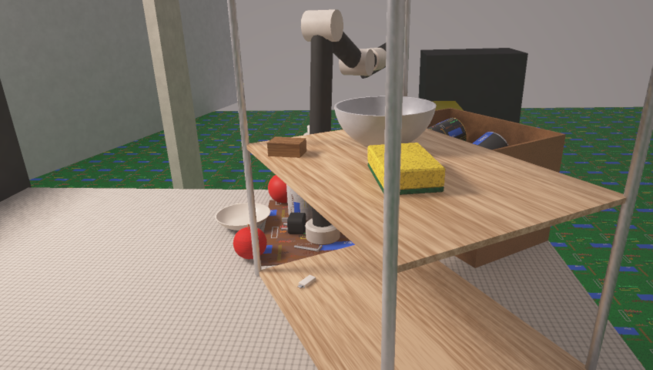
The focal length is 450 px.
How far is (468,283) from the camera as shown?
76.0 cm

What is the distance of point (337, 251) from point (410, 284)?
16.9cm

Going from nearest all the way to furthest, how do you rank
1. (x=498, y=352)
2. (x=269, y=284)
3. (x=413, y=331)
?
(x=498, y=352)
(x=413, y=331)
(x=269, y=284)

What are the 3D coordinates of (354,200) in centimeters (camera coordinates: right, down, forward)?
(3.1, 1.7, 50.2)

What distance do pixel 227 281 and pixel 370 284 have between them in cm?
25.6

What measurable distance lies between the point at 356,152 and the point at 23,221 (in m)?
0.880

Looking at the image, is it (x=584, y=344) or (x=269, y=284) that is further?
(x=269, y=284)

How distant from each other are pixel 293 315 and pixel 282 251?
0.707 ft

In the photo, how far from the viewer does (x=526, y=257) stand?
0.852 metres

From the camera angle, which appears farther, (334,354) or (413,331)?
(413,331)

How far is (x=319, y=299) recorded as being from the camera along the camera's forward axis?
730 millimetres

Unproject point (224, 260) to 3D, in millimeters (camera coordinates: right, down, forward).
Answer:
(-199, 148, 873)

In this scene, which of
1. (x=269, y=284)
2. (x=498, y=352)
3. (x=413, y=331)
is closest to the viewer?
(x=498, y=352)

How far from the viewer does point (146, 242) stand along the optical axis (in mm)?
955

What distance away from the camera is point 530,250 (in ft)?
2.864

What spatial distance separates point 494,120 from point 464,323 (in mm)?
475

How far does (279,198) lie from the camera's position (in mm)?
1091

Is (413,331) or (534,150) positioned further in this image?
(534,150)

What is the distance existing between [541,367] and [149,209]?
91.7 cm

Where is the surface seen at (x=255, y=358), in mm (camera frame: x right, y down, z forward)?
(-99, 240, 624)

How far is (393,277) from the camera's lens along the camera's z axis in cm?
36.5

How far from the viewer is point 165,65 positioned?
2.309m

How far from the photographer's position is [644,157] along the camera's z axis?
466 mm
